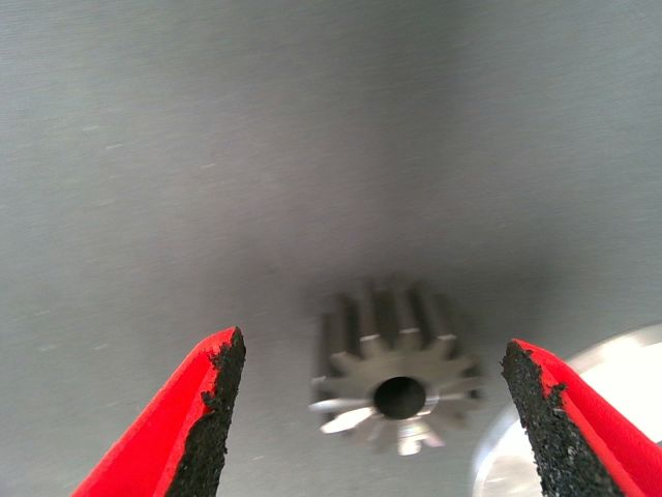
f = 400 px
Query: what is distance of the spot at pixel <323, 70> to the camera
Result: 8.3 cm
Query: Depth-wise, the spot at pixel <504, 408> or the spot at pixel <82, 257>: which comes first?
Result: the spot at pixel <82, 257>
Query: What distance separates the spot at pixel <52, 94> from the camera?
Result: 8.3 cm
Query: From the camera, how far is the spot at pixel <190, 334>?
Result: 11.3 cm
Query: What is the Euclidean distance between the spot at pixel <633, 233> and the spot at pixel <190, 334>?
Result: 12.2 cm
